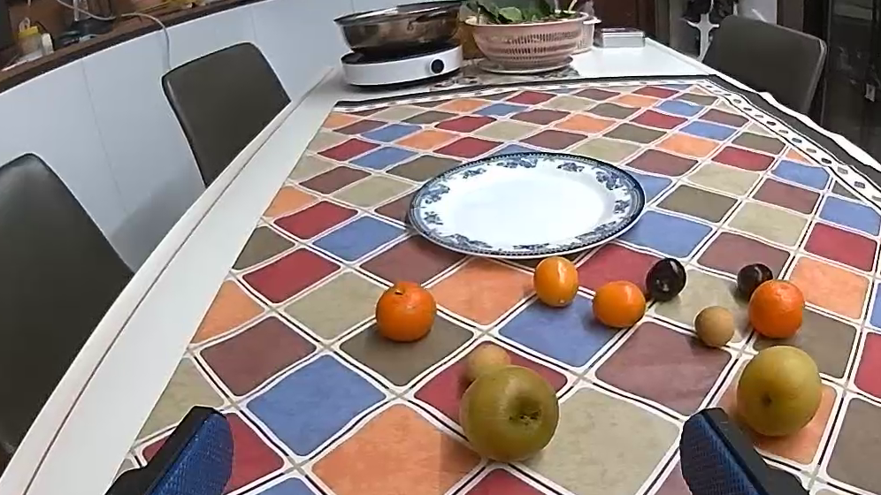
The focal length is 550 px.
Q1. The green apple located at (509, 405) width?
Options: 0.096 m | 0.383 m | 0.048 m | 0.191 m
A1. 0.048 m

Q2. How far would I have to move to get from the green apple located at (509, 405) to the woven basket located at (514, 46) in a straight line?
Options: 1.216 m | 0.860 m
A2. 0.860 m

